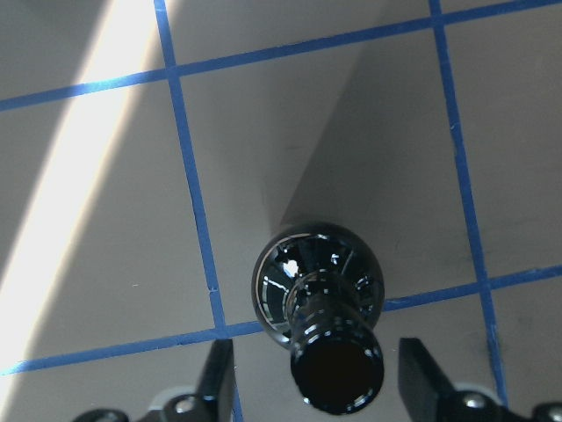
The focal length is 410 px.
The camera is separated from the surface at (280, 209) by 0.37 m.
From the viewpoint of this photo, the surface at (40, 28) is 0.36 m away.
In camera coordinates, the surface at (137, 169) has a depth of 0.37 m.
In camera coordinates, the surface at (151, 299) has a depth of 0.37 m.
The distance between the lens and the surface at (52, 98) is 0.37 m.
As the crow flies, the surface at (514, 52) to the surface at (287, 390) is 0.37 m.
